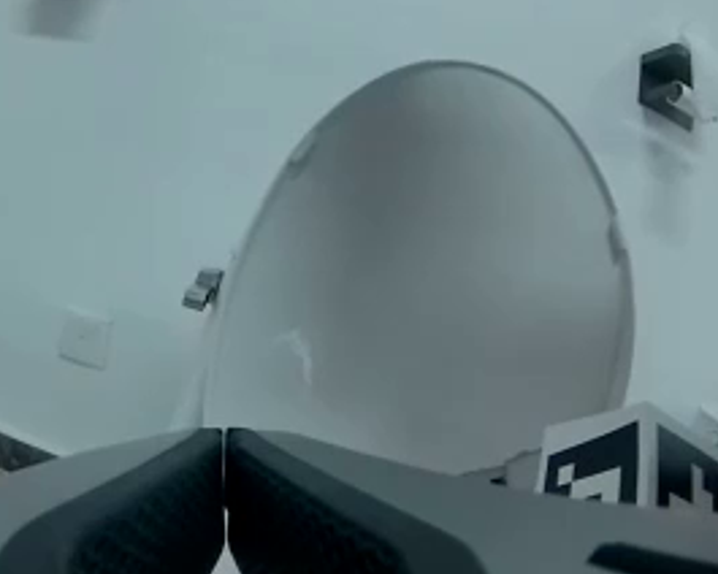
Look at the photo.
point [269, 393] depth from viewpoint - 33cm
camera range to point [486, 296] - 38cm
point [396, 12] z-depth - 63cm
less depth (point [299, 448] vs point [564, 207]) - point [299, 448]
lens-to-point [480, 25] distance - 66cm
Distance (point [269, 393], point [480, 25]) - 70cm
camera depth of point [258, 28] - 58cm
